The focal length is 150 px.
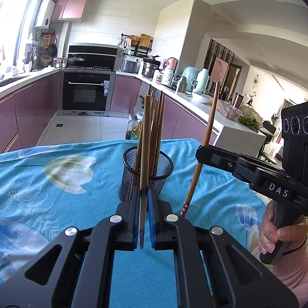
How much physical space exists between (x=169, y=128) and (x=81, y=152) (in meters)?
0.950

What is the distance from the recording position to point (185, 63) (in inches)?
62.89

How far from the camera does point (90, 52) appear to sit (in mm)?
1930

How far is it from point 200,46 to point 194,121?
1.394 meters

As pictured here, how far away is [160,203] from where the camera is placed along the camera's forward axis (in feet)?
0.330

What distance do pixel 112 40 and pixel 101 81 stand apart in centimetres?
98.2

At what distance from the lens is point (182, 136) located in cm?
104.6

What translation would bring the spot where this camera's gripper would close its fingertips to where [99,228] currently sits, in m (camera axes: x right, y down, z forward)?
(-0.019, 0.007, -0.062)

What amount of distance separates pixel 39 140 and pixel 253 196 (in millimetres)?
1926

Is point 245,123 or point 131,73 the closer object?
point 245,123

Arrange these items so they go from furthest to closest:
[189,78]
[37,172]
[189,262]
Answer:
[189,78] > [37,172] > [189,262]

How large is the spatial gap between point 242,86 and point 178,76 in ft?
11.840

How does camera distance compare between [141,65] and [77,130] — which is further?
[141,65]

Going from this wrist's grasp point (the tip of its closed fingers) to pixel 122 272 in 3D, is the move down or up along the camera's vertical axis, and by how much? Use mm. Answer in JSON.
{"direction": "down", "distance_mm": 147}

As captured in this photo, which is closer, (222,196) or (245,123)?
(222,196)

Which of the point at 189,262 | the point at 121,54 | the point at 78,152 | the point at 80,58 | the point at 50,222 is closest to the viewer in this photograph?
the point at 189,262

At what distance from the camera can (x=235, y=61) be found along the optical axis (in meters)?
3.246

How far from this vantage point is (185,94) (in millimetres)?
1259

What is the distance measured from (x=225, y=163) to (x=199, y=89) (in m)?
1.529

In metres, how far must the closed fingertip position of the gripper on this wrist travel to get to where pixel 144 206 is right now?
0.016

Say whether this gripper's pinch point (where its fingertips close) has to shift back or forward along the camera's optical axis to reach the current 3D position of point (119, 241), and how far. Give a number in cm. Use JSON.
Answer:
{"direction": "back", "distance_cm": 6.4}

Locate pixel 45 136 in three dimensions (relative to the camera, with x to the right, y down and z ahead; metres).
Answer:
(-1.383, -0.224, 1.478)

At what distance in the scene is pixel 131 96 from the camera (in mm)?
2320

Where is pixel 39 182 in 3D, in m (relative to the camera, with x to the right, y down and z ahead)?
(-0.245, 0.064, 0.239)

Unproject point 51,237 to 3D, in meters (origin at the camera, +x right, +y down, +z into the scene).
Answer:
(-0.166, 0.141, 0.167)

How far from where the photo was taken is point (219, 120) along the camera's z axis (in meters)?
0.750

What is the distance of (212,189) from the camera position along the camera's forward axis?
37.7cm
